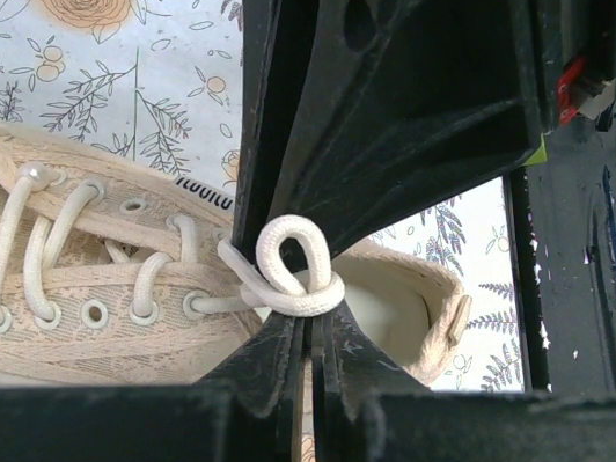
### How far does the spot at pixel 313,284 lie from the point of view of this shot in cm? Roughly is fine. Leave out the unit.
12

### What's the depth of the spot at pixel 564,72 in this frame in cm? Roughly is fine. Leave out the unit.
10

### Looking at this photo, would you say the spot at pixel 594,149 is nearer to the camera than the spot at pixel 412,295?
nope

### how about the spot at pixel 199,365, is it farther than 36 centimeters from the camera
nope

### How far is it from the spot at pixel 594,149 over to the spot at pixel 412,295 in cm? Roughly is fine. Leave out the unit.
22

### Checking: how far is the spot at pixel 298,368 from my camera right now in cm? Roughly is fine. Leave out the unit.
9

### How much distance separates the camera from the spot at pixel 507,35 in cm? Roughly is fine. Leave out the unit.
9

